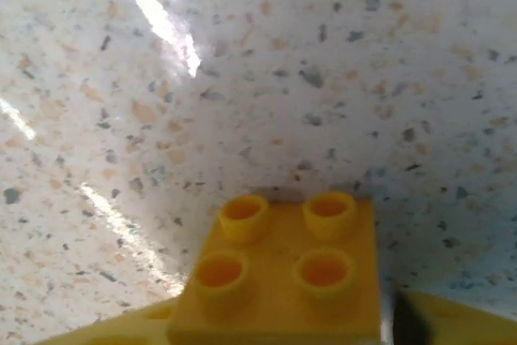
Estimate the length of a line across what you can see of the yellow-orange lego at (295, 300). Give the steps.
Physical size: about 3.1 cm
Edge pixels: (178, 300), (378, 300)
Size in pixels = 378 - 178 = 200 px
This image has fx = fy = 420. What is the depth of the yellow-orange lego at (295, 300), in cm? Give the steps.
Depth = focal length * physical size / size in pixels = 420 * 3.1 / 200 = 6.5 cm
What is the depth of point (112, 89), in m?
0.08
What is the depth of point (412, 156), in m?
0.08
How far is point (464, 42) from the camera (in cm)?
6.7
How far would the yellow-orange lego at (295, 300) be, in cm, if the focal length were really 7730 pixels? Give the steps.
Depth = focal length * physical size / size in pixels = 7730 * 3.1 / 200 = 119.8 cm
